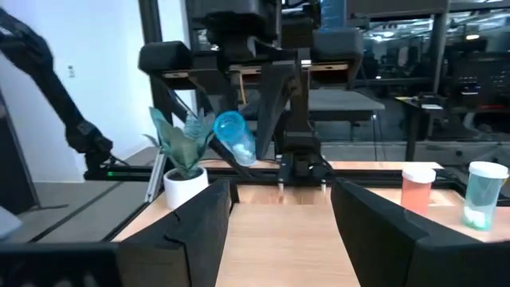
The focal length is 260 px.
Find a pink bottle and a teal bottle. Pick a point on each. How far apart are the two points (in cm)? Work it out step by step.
Pink bottle: pixel (415, 187), depth ≈ 23.5 cm
Teal bottle: pixel (482, 195), depth ≈ 24.2 cm
Gap in the image plane ≈ 6.8 cm
Depth gap = 24.2 − 23.5 = 0.7 cm
Straight-line distance = √(gap in the image plane² + depth gap²) = √(6.8² + 0.7²) = 6.8 cm
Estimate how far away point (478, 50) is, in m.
2.950
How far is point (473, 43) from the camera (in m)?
2.950
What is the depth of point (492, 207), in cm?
24.4
